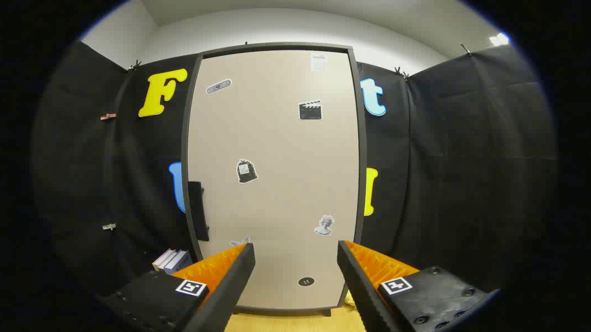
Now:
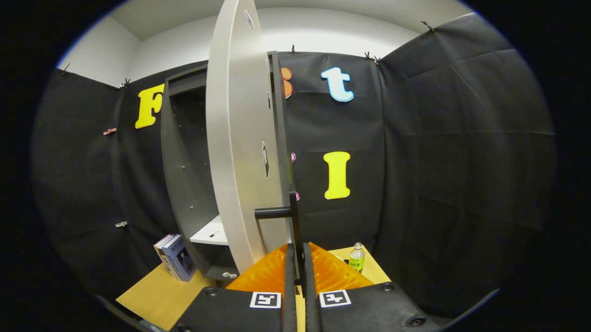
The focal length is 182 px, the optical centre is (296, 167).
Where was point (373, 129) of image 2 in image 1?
[400, 146]
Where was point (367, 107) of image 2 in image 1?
[395, 124]
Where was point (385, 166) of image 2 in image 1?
[407, 184]
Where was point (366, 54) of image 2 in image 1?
[396, 69]
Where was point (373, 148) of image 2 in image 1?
[398, 166]
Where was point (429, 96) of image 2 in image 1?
[458, 119]
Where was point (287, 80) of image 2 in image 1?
hidden
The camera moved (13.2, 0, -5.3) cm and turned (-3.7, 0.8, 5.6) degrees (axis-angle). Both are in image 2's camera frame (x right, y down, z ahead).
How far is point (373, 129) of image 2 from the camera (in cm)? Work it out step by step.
Match in image 1: (400, 146)
Lens distortion: too large to triangulate
Depth ≈ 105.5 cm
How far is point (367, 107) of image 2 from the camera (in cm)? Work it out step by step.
Match in image 1: (395, 124)
Lens distortion: too large to triangulate
Depth ≈ 103.8 cm
